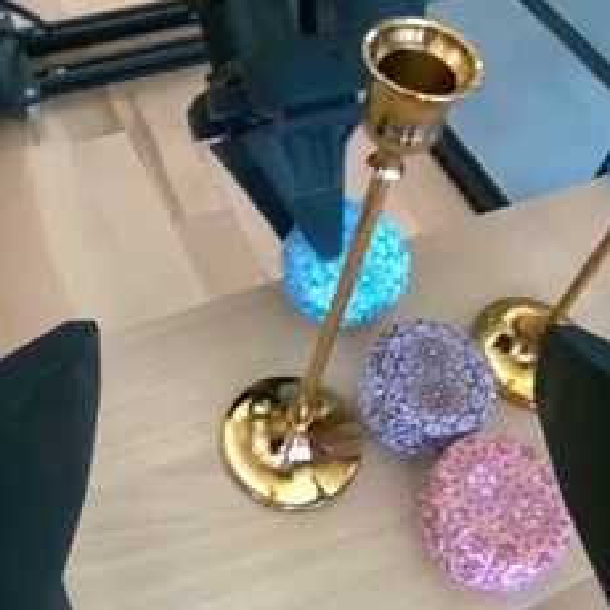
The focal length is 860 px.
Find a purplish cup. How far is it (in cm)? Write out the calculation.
Pixel: (425, 388)
Opposite edges: (395, 325), (449, 443)
Size in pixels = √((449 − 395)² + (443 − 325)²) = 130 px
Real size ≈ 6.1 cm
Distance = focal length × real size ÷ size in pixels = 860 × 6.1 ÷ 130 = 40.4 cm
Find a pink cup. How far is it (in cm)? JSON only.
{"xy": [497, 507], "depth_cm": 36.1}
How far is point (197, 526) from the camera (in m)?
0.384
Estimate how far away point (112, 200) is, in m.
0.686
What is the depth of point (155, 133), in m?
0.738
